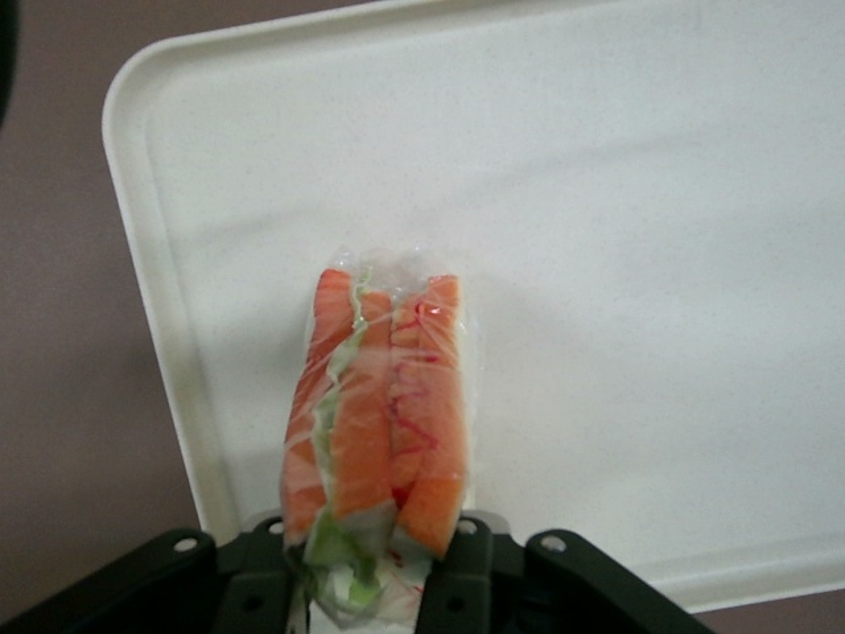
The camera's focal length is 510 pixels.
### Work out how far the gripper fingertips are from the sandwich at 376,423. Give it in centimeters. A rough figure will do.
5 centimeters.

